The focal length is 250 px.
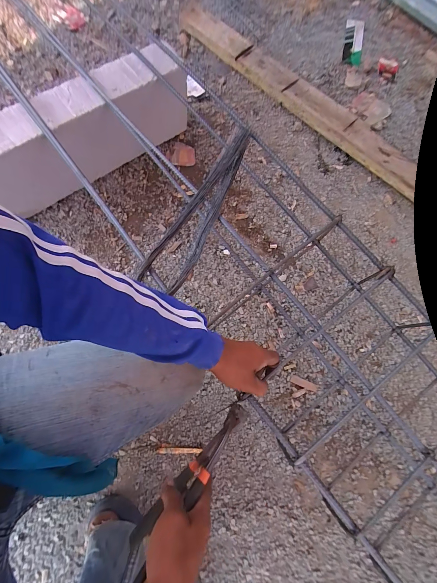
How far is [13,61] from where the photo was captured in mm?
760

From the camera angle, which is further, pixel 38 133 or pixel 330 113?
pixel 330 113

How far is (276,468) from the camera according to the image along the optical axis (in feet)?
1.947

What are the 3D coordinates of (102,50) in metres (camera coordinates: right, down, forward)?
(-0.356, -0.740, 0.779)

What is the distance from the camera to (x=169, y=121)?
0.683 metres

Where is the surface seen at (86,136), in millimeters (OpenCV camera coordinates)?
(-371, -435, 712)

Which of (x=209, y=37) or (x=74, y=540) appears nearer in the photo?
(x=74, y=540)

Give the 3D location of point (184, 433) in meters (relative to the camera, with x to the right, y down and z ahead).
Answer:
(-0.080, 0.332, 0.596)

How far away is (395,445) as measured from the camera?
624 millimetres

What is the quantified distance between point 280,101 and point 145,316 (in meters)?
0.971

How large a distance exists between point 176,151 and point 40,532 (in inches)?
39.12

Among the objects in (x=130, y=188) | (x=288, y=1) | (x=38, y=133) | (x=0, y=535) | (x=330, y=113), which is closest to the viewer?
(x=0, y=535)

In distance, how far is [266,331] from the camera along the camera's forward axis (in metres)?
0.679

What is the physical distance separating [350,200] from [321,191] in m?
0.098

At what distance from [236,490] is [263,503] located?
65 millimetres

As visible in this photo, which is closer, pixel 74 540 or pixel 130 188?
pixel 74 540

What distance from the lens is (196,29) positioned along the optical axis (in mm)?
856

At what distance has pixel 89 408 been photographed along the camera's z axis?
342 millimetres

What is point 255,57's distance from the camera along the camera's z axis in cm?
91.6

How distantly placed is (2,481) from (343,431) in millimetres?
664

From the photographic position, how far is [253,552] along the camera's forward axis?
0.542 m

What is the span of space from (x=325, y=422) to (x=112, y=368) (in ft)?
1.776

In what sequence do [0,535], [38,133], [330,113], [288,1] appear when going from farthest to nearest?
[288,1]
[330,113]
[38,133]
[0,535]
